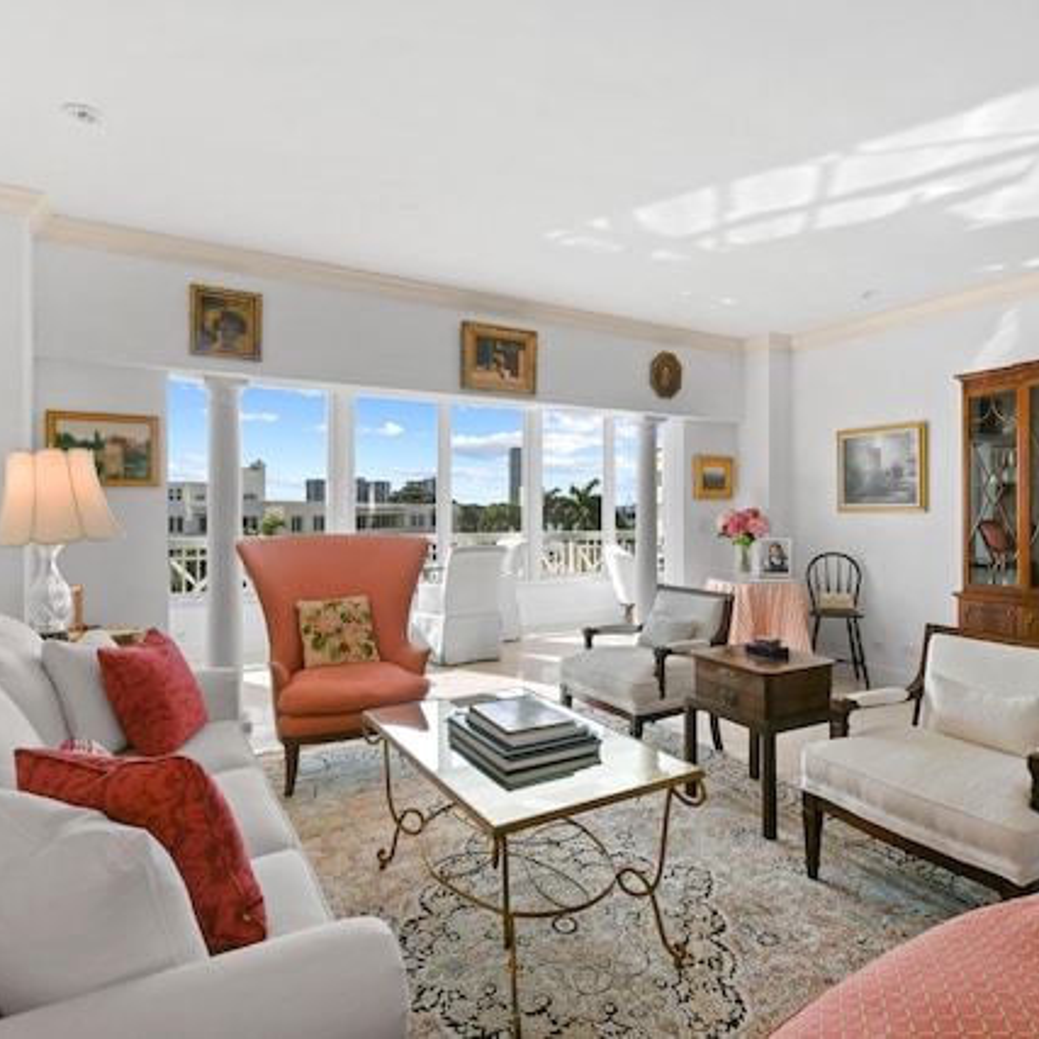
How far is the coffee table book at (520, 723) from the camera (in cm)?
236.1
